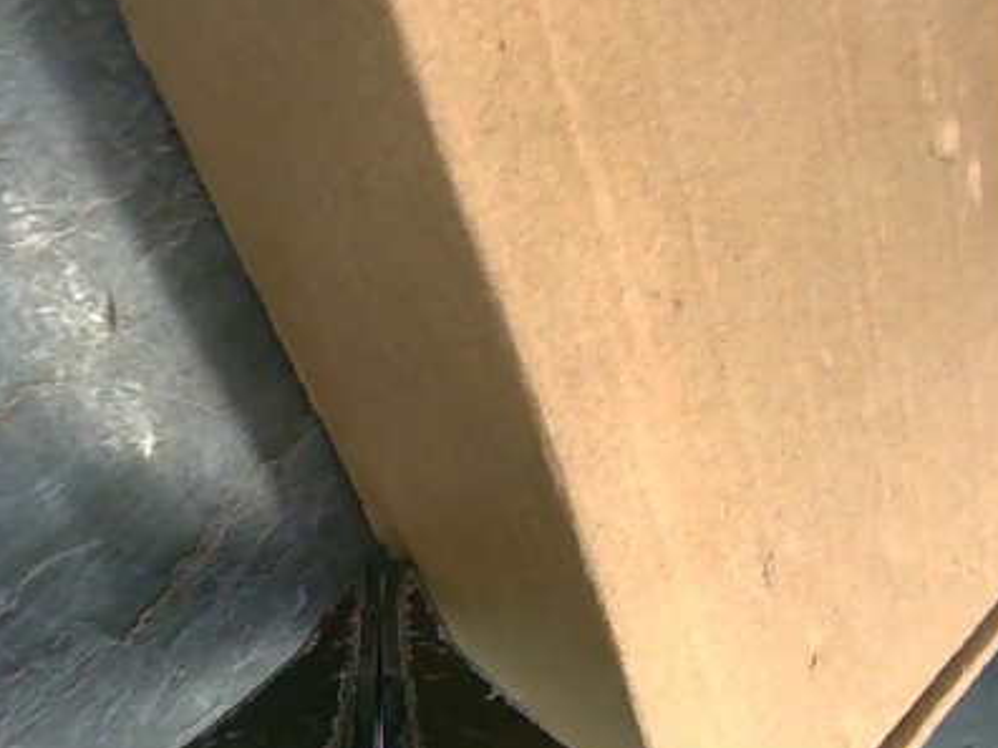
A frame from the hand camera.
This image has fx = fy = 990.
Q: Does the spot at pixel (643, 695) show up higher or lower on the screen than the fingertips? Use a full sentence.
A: The spot at pixel (643, 695) is lower in the image.
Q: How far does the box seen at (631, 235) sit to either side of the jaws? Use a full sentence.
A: I need to move sideways to line up with the box seen at (631, 235), and the move is 2.5 cm right.
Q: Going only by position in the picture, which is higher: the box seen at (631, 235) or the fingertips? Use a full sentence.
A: In the picture, the box seen at (631, 235) appears higher than the fingertips.
